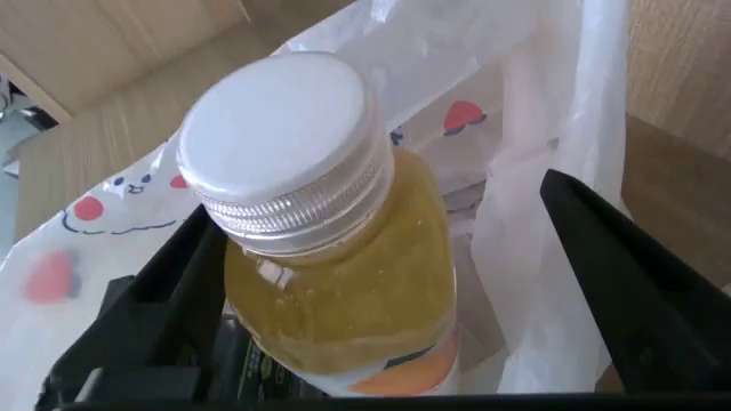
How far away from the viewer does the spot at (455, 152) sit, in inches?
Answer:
Its depth is about 8.8 in.
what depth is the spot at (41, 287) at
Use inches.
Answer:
Around 6.8 in.
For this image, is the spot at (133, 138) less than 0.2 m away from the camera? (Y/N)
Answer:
N
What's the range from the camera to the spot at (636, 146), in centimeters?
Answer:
Somewhere near 24.8 cm.
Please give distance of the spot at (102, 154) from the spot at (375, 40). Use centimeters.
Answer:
About 36.2 cm apart.
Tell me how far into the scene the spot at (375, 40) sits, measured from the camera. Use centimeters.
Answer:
Estimated at 15.7 cm.
